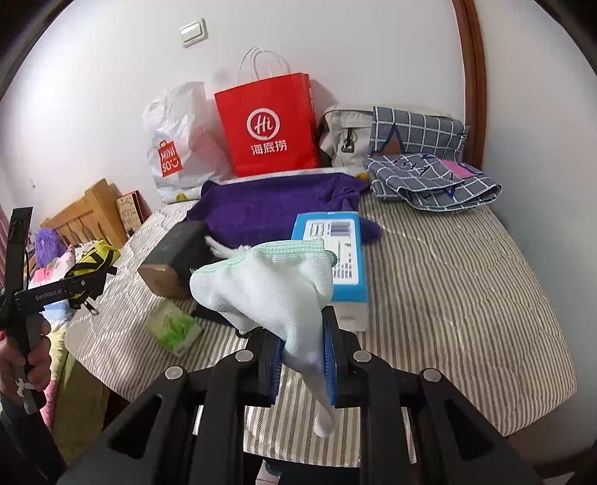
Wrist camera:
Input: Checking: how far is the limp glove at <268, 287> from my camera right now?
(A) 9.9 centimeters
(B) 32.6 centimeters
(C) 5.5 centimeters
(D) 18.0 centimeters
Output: A
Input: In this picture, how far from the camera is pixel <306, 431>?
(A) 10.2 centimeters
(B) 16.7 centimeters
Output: B
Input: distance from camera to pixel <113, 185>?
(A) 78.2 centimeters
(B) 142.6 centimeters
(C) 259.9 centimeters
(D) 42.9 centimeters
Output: A
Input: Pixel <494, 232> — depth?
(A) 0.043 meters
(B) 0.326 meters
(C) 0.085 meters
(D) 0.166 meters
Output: B
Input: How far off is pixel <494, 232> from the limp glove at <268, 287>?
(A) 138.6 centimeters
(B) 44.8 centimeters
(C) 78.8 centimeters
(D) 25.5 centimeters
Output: B
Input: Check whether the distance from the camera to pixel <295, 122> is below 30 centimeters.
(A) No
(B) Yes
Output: A
